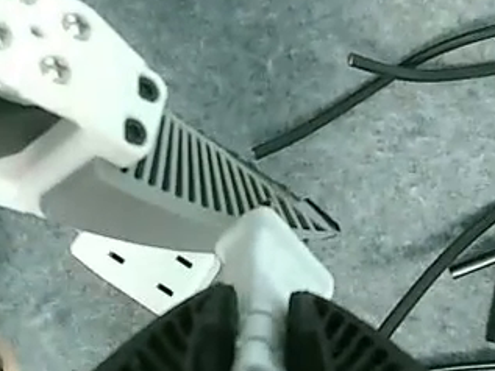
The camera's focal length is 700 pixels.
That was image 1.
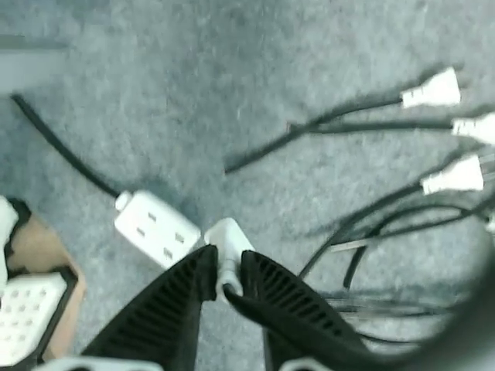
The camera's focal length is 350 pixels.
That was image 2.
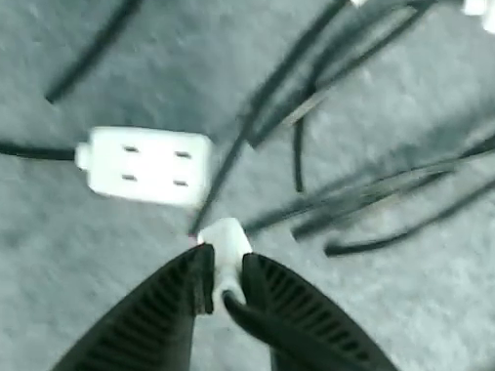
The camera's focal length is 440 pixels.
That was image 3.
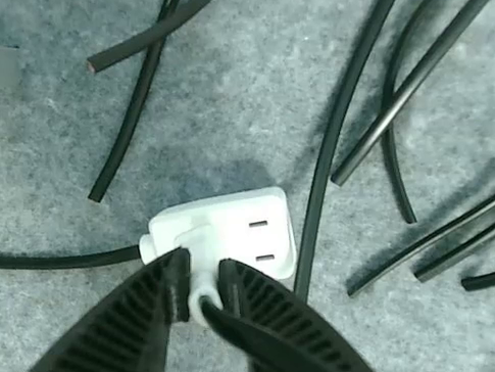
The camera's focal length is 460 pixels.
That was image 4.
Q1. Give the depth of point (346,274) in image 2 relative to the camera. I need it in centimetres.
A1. About 24.8cm

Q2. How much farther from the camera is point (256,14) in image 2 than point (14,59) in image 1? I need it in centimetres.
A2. 10.9cm

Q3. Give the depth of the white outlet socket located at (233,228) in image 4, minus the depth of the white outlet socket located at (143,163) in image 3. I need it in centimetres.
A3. -3.5cm

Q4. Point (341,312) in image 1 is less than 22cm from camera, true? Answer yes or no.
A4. Yes

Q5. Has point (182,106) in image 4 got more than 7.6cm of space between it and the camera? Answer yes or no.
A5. Yes

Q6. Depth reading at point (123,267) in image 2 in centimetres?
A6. About 23.9cm

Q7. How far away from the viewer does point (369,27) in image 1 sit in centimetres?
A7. About 29.1cm

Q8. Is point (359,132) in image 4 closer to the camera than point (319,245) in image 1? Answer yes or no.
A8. Yes

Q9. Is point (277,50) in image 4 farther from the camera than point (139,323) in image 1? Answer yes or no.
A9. No

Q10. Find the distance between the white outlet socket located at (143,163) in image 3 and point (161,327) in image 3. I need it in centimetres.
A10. About 11.0cm

